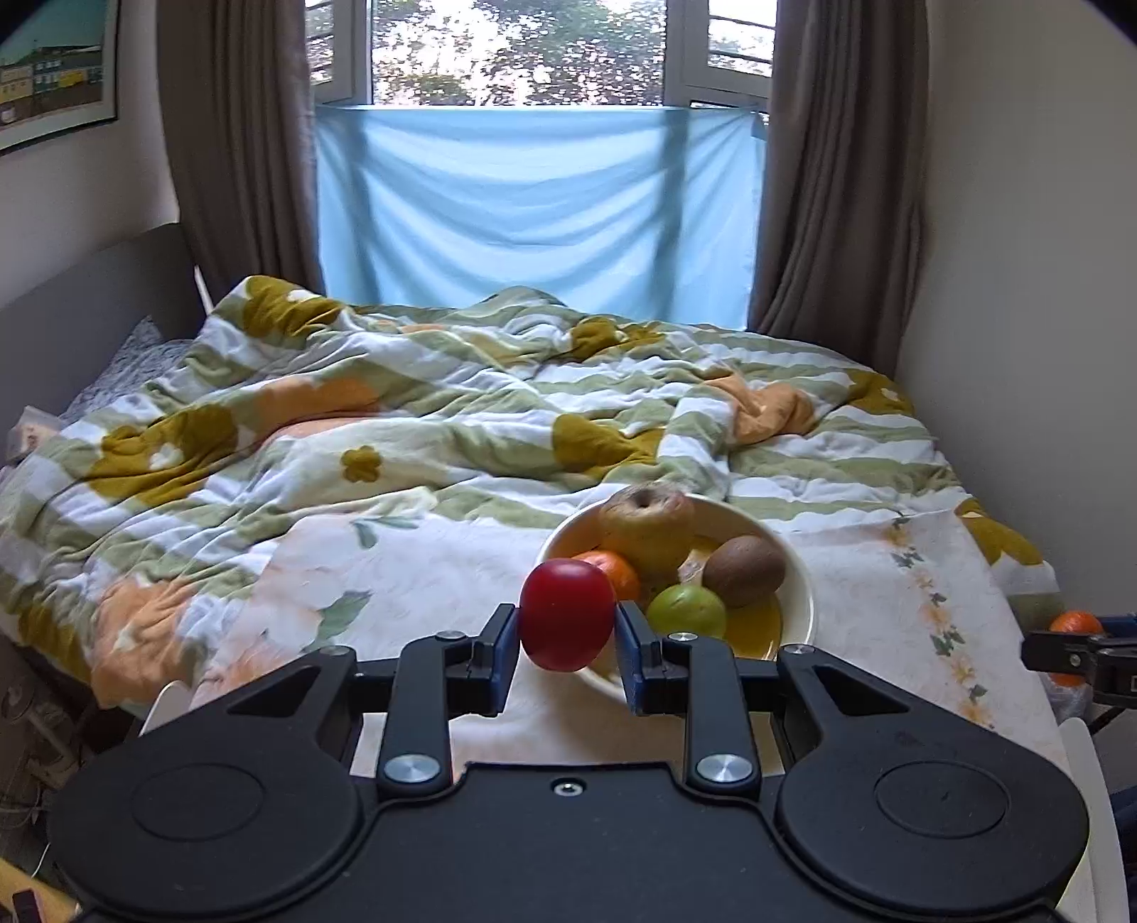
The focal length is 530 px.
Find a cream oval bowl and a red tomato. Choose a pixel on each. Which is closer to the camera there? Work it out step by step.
Cream oval bowl: at (716, 520), depth ≈ 41.7 cm
Red tomato: at (566, 616), depth ≈ 13.4 cm
Depths: 13.4 < 41.7
Closer to the camera: red tomato
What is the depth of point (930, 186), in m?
0.946
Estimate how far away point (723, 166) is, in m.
1.242
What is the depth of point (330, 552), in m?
0.410
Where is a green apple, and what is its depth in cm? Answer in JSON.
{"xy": [684, 607], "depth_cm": 31.3}
